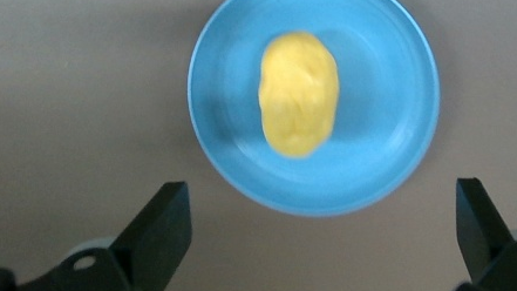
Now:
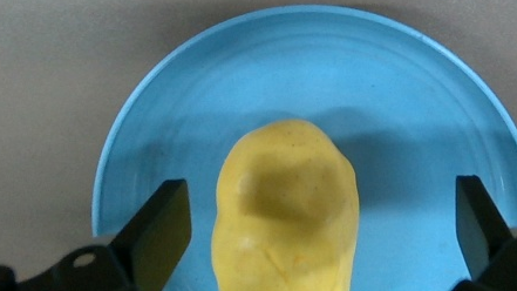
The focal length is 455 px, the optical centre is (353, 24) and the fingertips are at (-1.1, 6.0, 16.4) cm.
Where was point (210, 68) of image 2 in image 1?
[252, 6]
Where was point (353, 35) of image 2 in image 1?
out of view
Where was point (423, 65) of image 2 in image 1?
[377, 5]
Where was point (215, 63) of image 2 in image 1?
[255, 3]
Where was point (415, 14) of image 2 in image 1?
out of view
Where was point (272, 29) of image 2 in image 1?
out of view
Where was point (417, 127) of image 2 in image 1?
[374, 42]
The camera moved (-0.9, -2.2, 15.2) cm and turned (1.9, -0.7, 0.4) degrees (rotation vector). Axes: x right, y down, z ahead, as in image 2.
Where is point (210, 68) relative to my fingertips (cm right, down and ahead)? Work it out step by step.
Match in image 1: (252, 6)
Lens distortion: small
With the camera's turn undone = (252, 6) rotated by (-1.9, 0.7, -0.4) degrees = (258, 22)
Shift in x = 258 - 210 = 48 px
Pixels from centre = 258 - 353 = -95 px
Depth = (focal length × move right - pixels from centre × move ahead) / shift = (455 × (-0.9) - (-95) × 15.2) / 48 = (-409.5 - (-1444)) / 48 = 1034.5 / 48 = 21.6 cm
Right of the camera = (x - centre x) × depth / focal length = (210 - 353) × 21.6 / 455 = -6.8 cm
Down from the camera = (y - centre y) × depth / focal length = (68 - 24) × 21.6 / 455 = 2.1 cm
From the fingertips = (right, down, depth) - fingertips = (-6.8, 2.1, 21.6) - (-1.1, 6.0, 16.4) = (-5.7, -3.9, 5.2) cm
If I closed now, would that point be between the fingertips? no
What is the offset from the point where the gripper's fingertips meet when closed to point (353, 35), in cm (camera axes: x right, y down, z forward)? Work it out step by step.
Match in image 1: out of view, so can't triangulate
Depth ≈ 20.2 cm
Right of the camera = (x - centre x) × depth / focal length = (353 - 353) × 20.2 / 455 = 0.0 cm
Down from the camera = (y - centre y) × depth / focal length = (35 - 24) × 20.2 / 455 = 0.5 cm
From the fingertips = (right, down, depth) - fingertips = (0.0, 0.5, 20.2) - (-1.1, 6.0, 16.4) = (1.1, -5.5, 3.8) cm
If I closed now, would that point be between the fingertips? no
